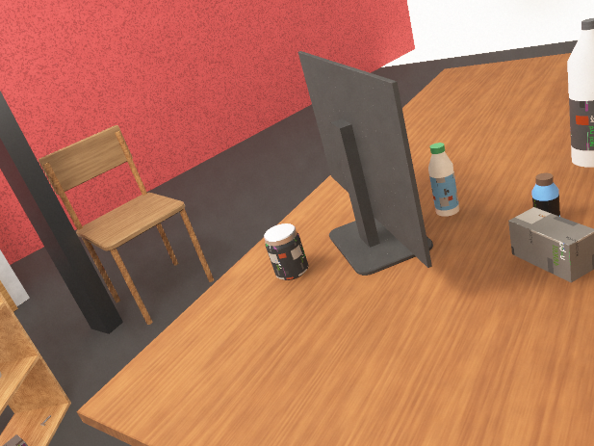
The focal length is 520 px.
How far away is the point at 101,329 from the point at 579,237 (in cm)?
230.6

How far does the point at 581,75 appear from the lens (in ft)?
3.581

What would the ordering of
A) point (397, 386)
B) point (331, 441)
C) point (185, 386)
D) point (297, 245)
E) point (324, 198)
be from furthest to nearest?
1. point (324, 198)
2. point (297, 245)
3. point (185, 386)
4. point (397, 386)
5. point (331, 441)

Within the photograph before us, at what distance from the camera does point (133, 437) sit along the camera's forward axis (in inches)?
32.74

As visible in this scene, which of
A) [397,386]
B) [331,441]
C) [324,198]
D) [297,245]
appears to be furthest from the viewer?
[324,198]

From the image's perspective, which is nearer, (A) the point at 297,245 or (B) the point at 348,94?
(B) the point at 348,94

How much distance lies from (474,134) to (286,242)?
2.507ft

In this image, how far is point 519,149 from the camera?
1351 mm

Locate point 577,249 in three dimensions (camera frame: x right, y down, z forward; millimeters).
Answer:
(450, 42, 841)

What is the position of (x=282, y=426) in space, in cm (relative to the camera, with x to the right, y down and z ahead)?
(-2.1, 29.6, 76.7)

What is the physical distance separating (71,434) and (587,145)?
1.992 meters

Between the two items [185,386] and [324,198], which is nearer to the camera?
[185,386]

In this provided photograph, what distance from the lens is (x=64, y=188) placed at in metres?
2.558

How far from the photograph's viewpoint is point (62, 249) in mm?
2353

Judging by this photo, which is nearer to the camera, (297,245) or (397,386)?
(397,386)

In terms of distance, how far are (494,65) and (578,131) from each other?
1031 mm

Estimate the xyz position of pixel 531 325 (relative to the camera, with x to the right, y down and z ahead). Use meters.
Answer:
(0.361, 0.157, 0.806)

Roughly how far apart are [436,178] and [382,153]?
27.8 cm

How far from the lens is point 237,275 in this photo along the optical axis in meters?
1.186

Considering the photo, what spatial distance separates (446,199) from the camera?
1140 mm

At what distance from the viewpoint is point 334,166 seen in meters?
1.267

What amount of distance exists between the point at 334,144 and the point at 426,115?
713mm

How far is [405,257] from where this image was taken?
1047 millimetres
